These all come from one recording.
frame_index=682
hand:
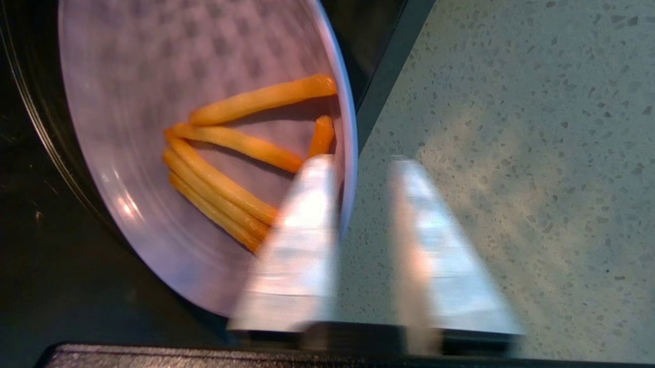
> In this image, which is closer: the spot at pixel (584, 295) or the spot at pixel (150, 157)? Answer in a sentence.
The spot at pixel (584, 295) is nearer.
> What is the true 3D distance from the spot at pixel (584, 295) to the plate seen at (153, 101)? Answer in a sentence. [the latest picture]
That's roughly 257 millimeters.
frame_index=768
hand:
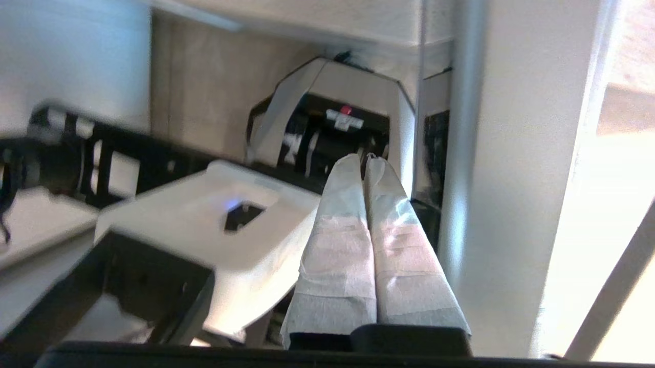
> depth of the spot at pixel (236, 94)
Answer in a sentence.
It's about 1198 millimeters away.
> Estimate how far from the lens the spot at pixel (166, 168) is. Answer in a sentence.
It's about 485 millimeters away.
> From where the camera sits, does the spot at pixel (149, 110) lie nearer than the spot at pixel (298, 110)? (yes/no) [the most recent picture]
No.
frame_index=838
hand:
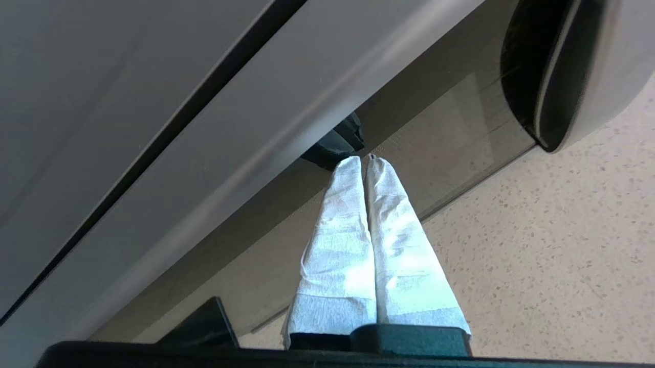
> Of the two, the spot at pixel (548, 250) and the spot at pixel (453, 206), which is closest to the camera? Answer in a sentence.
I'd say the spot at pixel (548, 250).
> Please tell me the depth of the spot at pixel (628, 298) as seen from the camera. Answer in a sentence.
It's about 258 millimeters away.
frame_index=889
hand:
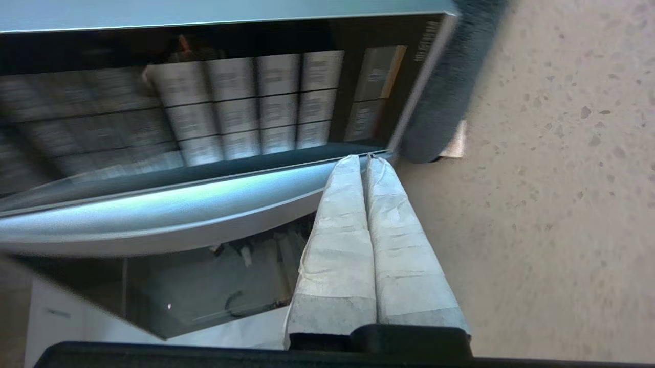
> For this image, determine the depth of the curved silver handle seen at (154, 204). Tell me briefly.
Estimated at 178 millimeters.
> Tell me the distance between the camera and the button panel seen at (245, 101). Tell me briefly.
156 millimeters or so.
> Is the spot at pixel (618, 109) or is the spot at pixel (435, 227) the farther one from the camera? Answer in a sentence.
The spot at pixel (435, 227) is more distant.
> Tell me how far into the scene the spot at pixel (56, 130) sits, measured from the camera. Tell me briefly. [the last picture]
Roughly 136 millimeters from the viewpoint.
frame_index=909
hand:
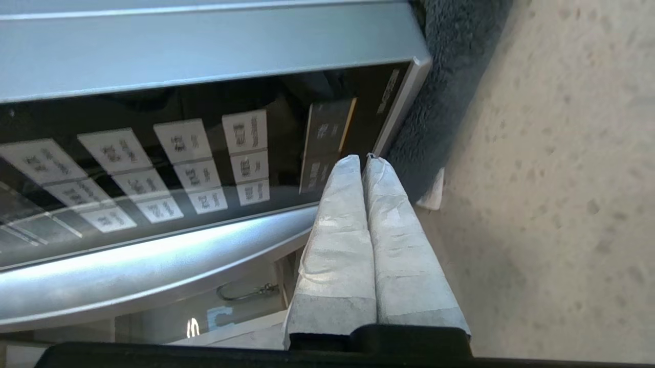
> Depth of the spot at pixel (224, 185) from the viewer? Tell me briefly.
Maybe 141 millimeters.
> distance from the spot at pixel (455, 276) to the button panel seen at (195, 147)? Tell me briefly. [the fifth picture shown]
Approximately 131 millimeters.
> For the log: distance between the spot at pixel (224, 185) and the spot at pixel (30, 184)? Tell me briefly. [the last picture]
Best guess: 63 millimeters.
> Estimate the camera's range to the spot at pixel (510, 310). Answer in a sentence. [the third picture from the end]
It's 293 millimeters away.
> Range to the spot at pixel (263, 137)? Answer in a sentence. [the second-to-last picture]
It's 182 millimeters away.
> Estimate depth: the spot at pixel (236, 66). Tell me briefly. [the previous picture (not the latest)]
Maybe 138 millimeters.
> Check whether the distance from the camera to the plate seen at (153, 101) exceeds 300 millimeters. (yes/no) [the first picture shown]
No.
